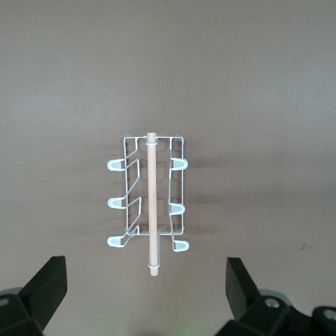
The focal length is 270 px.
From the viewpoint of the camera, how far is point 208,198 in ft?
2.093

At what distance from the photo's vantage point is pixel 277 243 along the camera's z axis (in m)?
0.659

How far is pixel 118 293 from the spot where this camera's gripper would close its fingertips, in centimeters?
57.3

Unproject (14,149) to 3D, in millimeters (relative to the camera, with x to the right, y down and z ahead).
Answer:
(-350, -42, 608)

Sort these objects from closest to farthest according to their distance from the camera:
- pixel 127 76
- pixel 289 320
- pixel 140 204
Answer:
1. pixel 289 320
2. pixel 127 76
3. pixel 140 204

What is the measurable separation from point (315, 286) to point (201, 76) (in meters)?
0.583

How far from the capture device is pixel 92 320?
0.677 meters

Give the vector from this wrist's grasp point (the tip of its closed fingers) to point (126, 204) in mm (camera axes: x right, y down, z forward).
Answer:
(-84, 22, 469)

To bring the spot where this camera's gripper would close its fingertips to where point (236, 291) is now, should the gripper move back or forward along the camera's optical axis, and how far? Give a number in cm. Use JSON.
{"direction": "back", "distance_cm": 3.3}

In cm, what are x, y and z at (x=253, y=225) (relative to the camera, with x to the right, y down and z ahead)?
(20.5, 13.8, 65.1)

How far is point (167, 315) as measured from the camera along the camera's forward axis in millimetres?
680

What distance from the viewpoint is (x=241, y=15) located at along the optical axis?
58.0cm

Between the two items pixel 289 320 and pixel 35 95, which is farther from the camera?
pixel 35 95

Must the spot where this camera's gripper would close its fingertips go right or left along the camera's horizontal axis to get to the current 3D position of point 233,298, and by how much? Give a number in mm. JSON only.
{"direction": "right", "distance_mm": 46}

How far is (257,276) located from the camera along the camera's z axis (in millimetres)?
670

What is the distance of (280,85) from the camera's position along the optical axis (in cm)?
60.4

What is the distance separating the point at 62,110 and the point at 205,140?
329mm

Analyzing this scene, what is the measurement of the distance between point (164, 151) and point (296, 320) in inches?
20.70

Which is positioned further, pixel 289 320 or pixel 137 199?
pixel 137 199

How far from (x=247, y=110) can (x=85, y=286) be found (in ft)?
1.874

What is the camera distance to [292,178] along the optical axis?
2.087 feet

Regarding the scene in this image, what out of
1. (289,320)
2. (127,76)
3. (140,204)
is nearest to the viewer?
(289,320)

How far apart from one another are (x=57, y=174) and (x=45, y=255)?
0.671 feet

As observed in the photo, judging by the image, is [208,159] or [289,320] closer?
[289,320]

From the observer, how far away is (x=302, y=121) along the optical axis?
2.024 ft

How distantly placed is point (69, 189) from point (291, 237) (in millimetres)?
542

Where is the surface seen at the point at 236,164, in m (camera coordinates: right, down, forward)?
(0.157, -0.009, 0.627)
